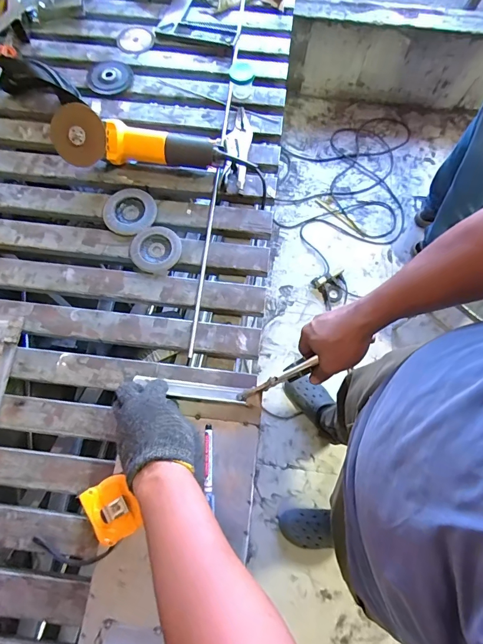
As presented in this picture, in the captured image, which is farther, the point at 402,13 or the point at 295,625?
the point at 402,13

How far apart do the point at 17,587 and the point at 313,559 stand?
1.025 metres

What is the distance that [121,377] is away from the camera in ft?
1.913

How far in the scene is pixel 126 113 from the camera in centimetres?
74.9

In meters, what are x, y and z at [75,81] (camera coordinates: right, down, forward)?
(-0.331, -0.480, 0.745)

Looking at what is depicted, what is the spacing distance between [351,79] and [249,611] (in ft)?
6.756

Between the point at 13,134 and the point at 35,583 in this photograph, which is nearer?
the point at 35,583

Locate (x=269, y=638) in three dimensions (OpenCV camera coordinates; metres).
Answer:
(0.021, 0.242, 0.285)

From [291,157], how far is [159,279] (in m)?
1.375

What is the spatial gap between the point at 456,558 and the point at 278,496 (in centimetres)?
113.9

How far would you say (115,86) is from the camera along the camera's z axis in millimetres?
760

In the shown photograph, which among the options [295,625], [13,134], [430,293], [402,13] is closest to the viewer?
[430,293]

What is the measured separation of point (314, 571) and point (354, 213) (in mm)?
1404

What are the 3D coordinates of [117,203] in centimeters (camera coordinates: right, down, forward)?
(-22.2, -21.2, 67.0)

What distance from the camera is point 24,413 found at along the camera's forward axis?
55.8 centimetres

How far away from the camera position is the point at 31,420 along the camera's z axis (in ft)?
1.825

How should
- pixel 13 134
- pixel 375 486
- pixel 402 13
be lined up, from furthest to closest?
pixel 402 13
pixel 13 134
pixel 375 486

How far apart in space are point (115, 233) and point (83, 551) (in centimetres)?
49.0

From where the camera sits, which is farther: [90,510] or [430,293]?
[90,510]

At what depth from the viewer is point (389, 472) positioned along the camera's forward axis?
33.6 centimetres

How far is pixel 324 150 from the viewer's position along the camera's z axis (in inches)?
70.37

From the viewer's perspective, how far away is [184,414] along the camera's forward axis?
0.562m

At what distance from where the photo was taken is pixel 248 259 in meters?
0.649
